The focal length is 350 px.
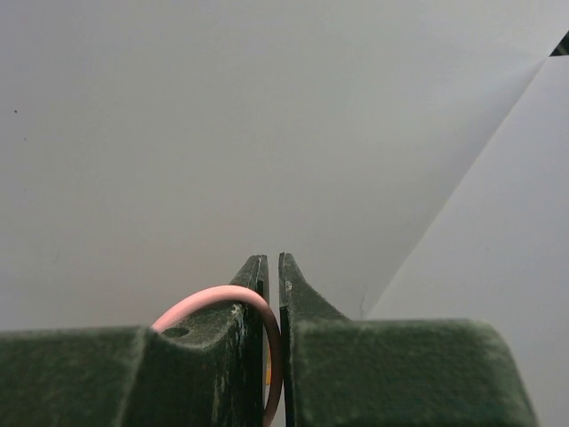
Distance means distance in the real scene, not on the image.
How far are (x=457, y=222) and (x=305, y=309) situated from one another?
22.02 inches

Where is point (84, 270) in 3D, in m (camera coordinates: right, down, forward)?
(-0.290, 0.078, 0.493)

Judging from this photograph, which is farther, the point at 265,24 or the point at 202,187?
the point at 202,187

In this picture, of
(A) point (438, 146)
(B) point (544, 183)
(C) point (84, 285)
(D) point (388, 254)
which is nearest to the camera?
(B) point (544, 183)

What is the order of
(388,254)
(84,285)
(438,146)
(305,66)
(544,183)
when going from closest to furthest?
1. (305,66)
2. (544,183)
3. (84,285)
4. (438,146)
5. (388,254)

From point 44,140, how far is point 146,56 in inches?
6.16

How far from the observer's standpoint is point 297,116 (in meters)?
0.469

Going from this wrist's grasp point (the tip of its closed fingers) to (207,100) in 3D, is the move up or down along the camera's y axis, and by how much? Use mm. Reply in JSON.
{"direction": "up", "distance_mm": 163}

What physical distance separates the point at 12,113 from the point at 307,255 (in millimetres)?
434

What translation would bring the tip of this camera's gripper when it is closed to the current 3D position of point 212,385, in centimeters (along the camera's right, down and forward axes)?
(-0.5, 0.6, -9.7)

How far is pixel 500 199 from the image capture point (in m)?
0.521

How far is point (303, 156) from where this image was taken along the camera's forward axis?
19.63 inches

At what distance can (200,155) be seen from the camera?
459 millimetres

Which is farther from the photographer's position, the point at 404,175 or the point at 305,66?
the point at 404,175

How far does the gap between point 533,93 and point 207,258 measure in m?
0.561

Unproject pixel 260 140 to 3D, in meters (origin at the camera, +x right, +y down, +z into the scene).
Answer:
(-0.036, -0.101, 0.471)

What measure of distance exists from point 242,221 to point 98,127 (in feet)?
0.735

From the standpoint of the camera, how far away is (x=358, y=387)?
0.097 feet

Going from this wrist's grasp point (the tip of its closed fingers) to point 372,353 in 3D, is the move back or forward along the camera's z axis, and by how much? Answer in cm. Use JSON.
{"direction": "back", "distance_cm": 11.8}

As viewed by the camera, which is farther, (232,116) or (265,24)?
(232,116)

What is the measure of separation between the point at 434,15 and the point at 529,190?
0.275 metres

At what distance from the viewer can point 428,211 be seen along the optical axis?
2.002ft

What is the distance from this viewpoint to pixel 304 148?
0.493 m

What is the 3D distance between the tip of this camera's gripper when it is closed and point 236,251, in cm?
40.2

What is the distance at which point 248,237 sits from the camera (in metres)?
0.537

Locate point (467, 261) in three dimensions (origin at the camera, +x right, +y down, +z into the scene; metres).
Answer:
(0.279, 0.070, 0.536)

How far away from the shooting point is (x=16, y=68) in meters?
0.369
